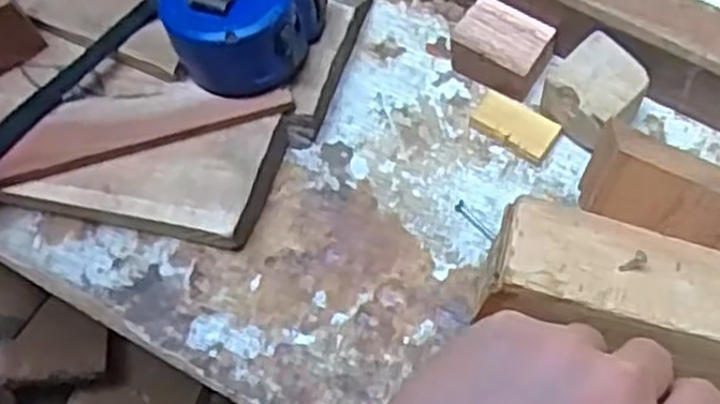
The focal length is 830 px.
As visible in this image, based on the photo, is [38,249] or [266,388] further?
[38,249]

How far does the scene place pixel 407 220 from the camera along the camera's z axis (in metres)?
0.405

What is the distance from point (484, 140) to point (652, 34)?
0.318 ft

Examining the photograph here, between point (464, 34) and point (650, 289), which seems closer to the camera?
point (650, 289)

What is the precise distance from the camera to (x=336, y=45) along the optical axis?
0.428 m

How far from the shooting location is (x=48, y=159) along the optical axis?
0.408 meters

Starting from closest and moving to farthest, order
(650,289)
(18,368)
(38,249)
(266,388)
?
1. (650,289)
2. (266,388)
3. (38,249)
4. (18,368)

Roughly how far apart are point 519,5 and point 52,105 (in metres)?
0.228

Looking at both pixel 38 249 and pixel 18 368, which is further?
pixel 18 368

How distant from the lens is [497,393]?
235mm

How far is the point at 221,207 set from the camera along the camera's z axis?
0.396m

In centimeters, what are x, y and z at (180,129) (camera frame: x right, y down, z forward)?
(-8.2, -3.4, 41.5)

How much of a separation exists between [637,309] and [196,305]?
0.203 metres

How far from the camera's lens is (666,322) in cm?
30.2

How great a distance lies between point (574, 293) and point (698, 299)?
0.167 feet

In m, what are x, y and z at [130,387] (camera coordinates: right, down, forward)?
(-0.278, 0.230, 1.081)

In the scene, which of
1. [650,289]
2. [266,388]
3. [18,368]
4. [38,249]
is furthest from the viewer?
[18,368]

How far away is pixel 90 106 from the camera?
0.421 m

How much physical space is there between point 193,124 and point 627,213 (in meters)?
0.208

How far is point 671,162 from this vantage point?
32.7cm

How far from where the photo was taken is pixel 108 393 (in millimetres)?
1077

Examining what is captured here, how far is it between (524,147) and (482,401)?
0.642 feet

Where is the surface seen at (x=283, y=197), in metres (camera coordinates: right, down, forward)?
(-0.036, -0.002, 0.418)
